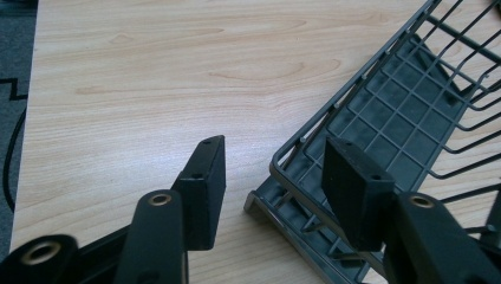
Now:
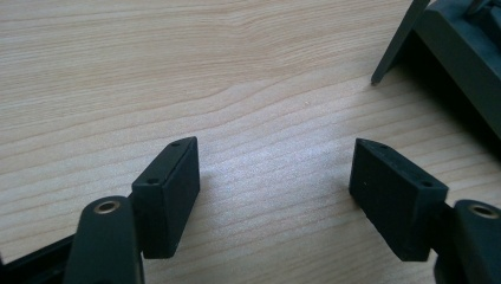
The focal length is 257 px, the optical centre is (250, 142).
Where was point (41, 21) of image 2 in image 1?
[135, 93]
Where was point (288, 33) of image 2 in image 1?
[304, 116]
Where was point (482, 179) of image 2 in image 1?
hidden
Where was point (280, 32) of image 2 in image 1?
[299, 115]
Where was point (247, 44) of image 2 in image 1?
[278, 124]
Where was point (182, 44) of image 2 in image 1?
[236, 120]
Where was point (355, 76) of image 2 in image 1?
hidden
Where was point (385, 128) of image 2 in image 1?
hidden
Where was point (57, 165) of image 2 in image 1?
hidden
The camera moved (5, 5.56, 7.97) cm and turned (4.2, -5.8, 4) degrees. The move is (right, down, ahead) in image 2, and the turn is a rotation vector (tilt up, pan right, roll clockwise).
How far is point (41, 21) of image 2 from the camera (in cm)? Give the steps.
Same point in image 1: (135, 93)
Lens distortion: small
Without the rotation = (135, 93) rotated by (-4.2, 5.8, -4) degrees = (164, 121)
Shift in x = 164 − 41 = 123 px
Pixels from centre = 164 − 250 = -86 px
Depth = (focal length × move right − pixels from centre × move ahead) / shift = (257 × 5 − (-86) × 7.97) / 123 = (1285 − (-685.42)) / 123 = 1970.42 / 123 = 16.0 cm
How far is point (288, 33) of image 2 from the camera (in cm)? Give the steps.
Same point in image 1: (304, 116)
Lens distortion: small
Without the rotation = (304, 116) rotated by (-4.2, 5.8, -4) degrees = (330, 130)
Shift in y = 130 − 33 = 97 px
Pixels from centre = 130 − 142 = -12 px
Depth = (focal length × move down − pixels from centre × move ahead) / shift = (257 × 5.56 − (-12) × 7.97) / 97 = (1428.92 − (-95.64)) / 97 = 1524.56 / 97 = 15.7 cm
